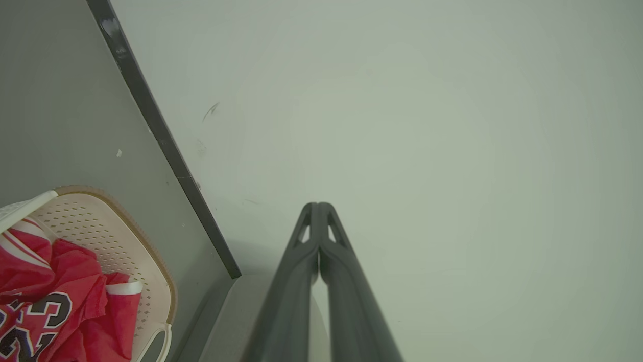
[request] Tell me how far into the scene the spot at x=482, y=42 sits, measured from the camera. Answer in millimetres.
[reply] Roughly 406 mm
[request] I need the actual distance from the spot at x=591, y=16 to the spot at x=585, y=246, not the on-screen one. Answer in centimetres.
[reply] Roughly 54.6 cm
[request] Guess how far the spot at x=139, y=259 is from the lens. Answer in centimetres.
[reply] Roughly 40.0 cm
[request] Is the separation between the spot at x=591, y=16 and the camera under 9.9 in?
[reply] No
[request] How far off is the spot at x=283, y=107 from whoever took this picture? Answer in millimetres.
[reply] Roughly 525 mm
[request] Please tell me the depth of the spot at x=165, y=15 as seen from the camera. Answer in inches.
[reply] Roughly 17.5 in
